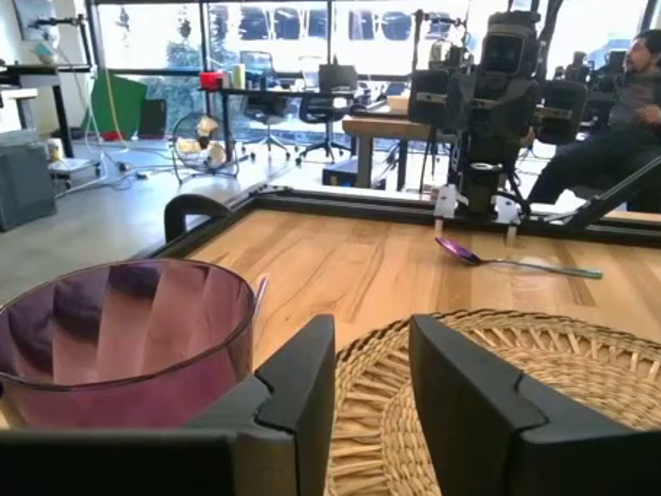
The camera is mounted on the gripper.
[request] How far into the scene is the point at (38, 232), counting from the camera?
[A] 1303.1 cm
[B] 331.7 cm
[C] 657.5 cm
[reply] B
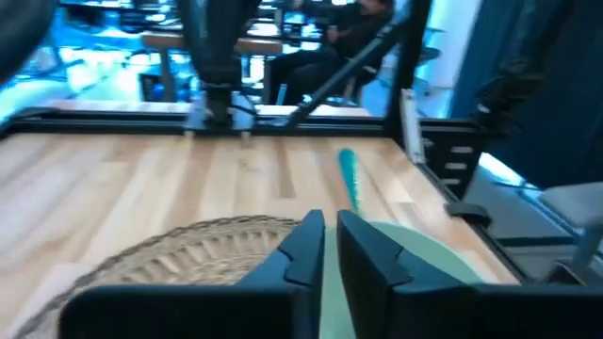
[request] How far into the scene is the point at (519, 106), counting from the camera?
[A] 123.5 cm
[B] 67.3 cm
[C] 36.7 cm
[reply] B
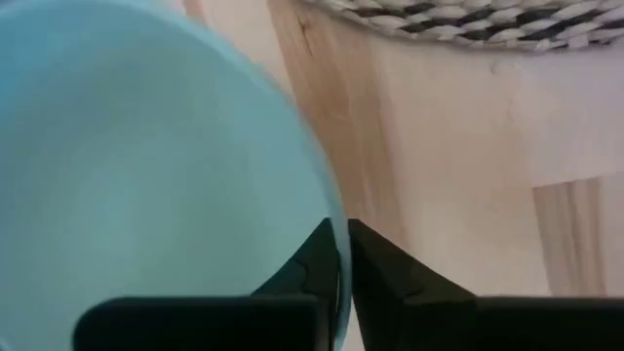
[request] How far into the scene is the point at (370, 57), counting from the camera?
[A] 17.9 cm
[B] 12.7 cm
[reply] B
